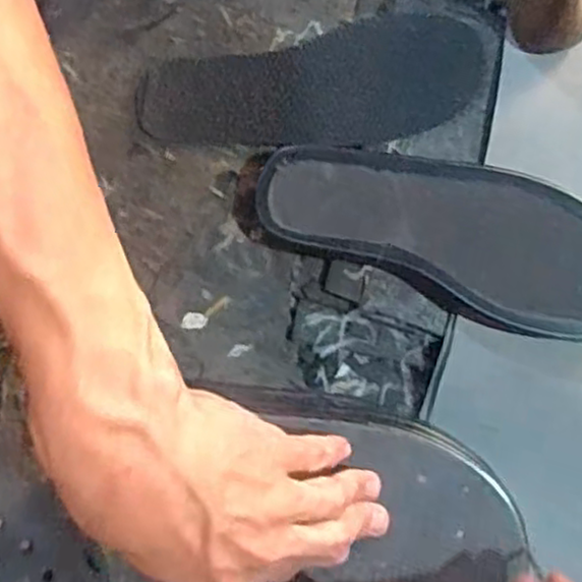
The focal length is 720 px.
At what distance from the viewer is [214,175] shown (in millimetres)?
522

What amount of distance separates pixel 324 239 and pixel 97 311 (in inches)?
8.73

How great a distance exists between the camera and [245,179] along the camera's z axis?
52.0 cm

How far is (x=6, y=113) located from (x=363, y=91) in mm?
312

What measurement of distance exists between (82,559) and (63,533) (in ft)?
0.065

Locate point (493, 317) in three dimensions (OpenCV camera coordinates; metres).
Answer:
(0.132, 0.013, 0.483)

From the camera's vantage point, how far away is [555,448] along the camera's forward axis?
50.7 cm

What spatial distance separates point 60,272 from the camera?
0.282 metres

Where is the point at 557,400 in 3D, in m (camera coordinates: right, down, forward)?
(0.176, 0.066, 0.502)

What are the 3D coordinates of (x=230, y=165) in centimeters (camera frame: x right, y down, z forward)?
(-4.4, -9.5, 52.2)

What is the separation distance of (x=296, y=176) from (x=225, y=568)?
9.60 inches

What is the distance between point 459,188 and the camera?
0.478 meters

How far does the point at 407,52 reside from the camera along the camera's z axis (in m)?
0.511

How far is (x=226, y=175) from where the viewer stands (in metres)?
0.522

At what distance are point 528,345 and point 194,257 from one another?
0.772 ft

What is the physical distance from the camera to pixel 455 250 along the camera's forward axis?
0.476 m

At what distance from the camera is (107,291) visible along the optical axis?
29.6cm
